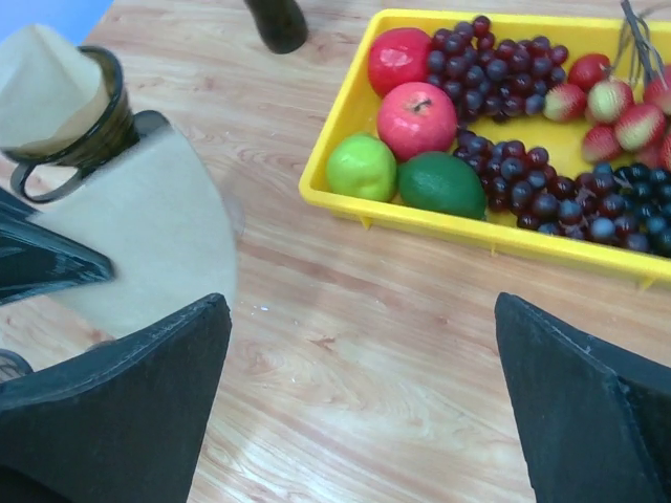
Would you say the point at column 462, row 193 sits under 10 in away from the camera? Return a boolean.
False

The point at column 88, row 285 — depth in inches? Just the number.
8.8

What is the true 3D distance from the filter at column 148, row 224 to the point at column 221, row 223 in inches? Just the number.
1.2

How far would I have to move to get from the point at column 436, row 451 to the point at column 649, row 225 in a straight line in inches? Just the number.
10.0

